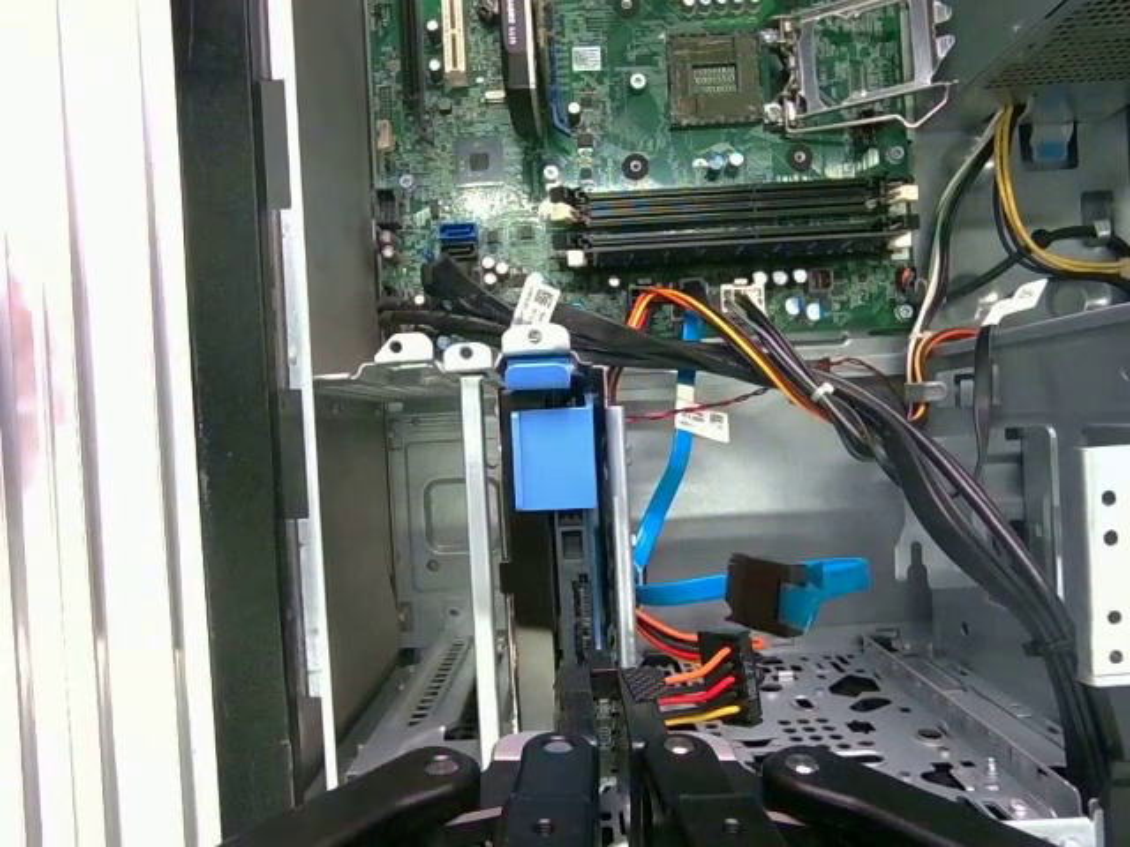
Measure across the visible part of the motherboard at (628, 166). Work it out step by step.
Actual size ≈ 24.6 cm
Edges: (375, 166), (910, 166)
Apparent size = 910 − 375 = 535 px
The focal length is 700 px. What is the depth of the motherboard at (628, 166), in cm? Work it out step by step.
Distance from the camera = focal length × actual size / apparent size = 700 × 24.6 / 535 = 32.2 cm
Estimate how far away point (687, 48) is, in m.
0.319
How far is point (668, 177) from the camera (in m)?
0.321
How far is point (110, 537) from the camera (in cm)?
34.6
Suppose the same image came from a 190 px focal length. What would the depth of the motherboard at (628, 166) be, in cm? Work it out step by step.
Distance from the camera = focal length × actual size / apparent size = 190 × 24.6 / 535 = 8.7 cm
